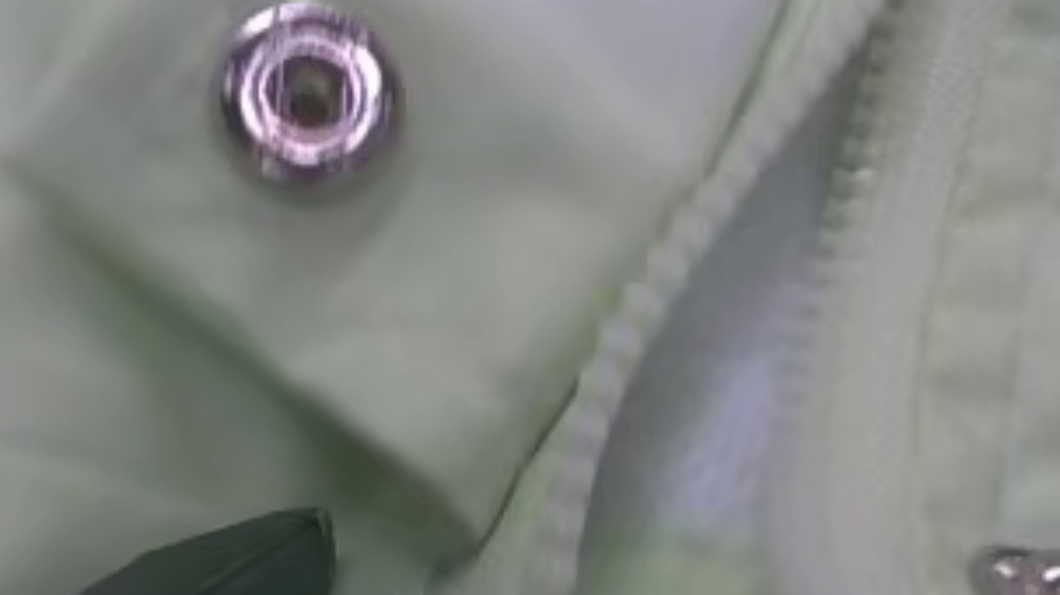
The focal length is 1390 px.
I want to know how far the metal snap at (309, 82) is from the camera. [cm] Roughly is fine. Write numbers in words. nine centimetres
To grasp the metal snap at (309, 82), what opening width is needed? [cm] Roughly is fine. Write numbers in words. one centimetre
